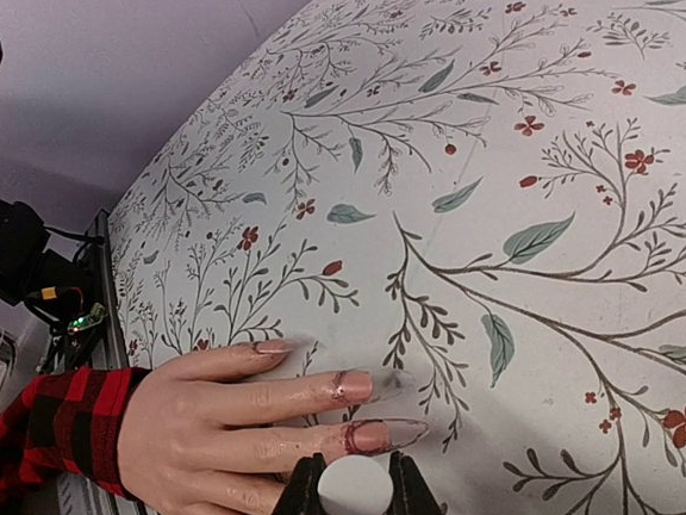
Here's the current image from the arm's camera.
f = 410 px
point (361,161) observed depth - 23cm
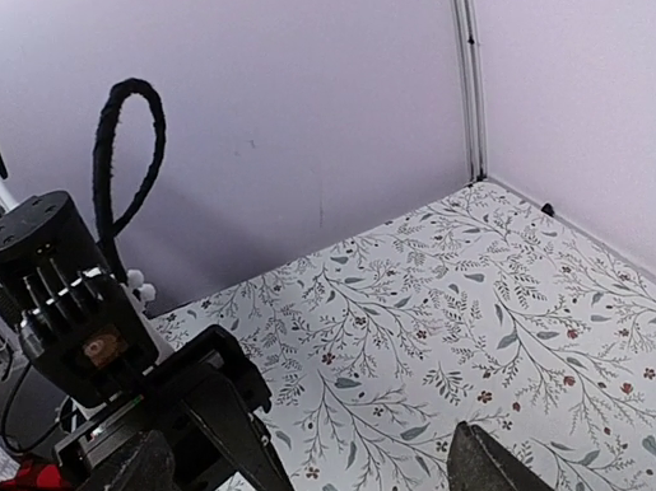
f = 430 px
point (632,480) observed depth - 32cm
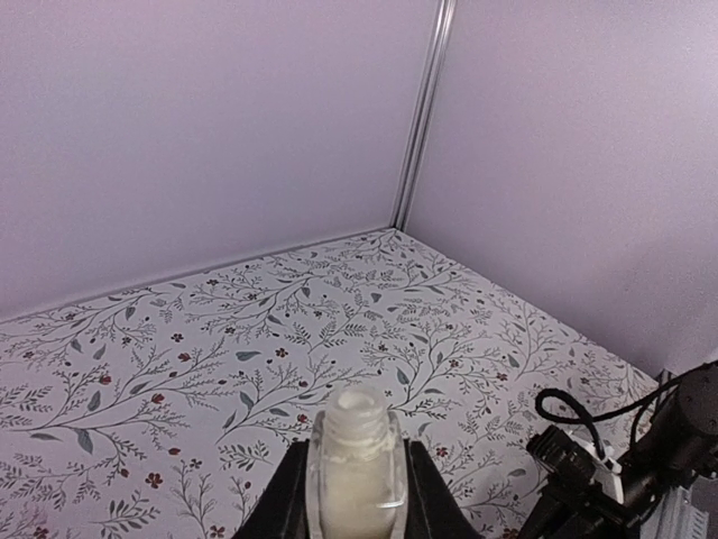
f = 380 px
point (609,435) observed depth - 42cm
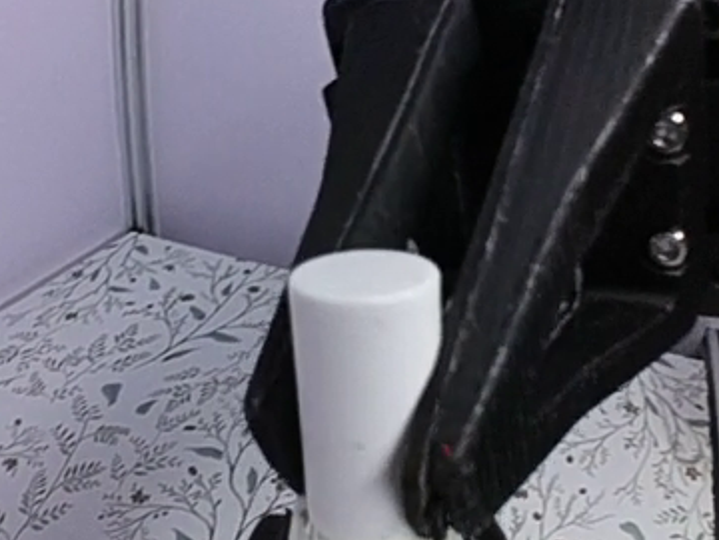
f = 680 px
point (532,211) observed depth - 8cm
